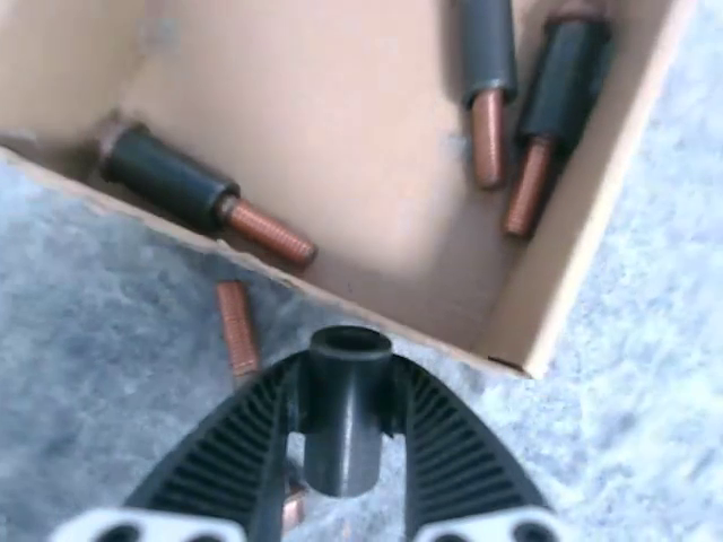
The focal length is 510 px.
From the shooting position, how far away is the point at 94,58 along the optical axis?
0.156 metres

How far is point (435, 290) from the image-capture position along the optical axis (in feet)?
0.572

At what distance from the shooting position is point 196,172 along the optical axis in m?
0.165

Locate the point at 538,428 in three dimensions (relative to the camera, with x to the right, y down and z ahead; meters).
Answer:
(0.052, 0.051, 0.166)

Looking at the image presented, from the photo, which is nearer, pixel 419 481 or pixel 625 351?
pixel 419 481

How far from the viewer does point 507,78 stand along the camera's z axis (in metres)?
0.166

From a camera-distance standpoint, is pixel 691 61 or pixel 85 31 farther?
pixel 691 61

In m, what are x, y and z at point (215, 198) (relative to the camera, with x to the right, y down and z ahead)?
(-0.052, -0.023, 0.163)

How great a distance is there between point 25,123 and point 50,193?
0.048 meters

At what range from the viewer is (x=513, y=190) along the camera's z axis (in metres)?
0.169

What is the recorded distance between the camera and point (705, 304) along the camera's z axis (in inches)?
6.76

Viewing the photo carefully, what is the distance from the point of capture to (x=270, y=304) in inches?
6.92

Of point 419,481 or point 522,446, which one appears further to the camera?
point 522,446

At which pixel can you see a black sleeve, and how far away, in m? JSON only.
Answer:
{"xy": [341, 424], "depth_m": 0.114}

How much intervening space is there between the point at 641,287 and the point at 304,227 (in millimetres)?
117

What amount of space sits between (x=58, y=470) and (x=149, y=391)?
0.038 metres

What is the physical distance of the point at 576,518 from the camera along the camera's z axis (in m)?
0.162

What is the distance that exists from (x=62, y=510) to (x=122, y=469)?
0.90 inches
